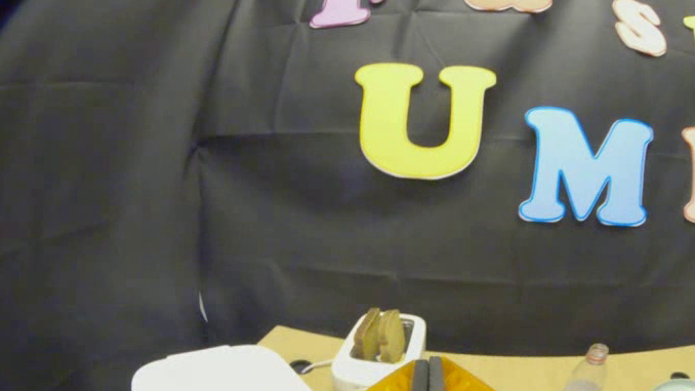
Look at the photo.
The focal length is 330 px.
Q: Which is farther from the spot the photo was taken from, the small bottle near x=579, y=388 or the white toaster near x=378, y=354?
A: The more distant is the white toaster.
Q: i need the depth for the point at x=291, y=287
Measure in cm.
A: Its depth is about 90.4 cm.
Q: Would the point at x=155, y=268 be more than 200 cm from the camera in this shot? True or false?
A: False.
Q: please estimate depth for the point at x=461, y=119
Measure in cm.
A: The point at x=461, y=119 sits about 73.4 cm away.
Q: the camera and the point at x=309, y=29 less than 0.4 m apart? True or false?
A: False.
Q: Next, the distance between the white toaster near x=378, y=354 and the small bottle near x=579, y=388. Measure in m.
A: About 0.335 m.
